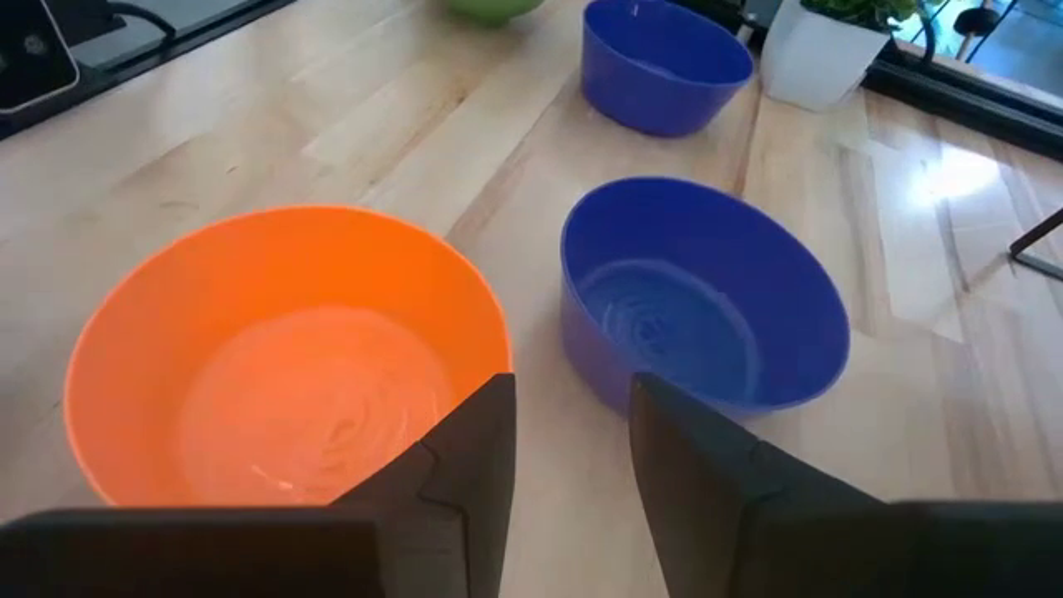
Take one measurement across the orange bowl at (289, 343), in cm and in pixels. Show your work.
Actual span ≈ 11.6 cm
Opposite edges: (71, 358), (508, 353)
Span in pixels = √((508 - 71)² + (358 - 353)²) = 437 px
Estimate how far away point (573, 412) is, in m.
0.21
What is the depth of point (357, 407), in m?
0.19
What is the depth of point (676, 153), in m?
0.35
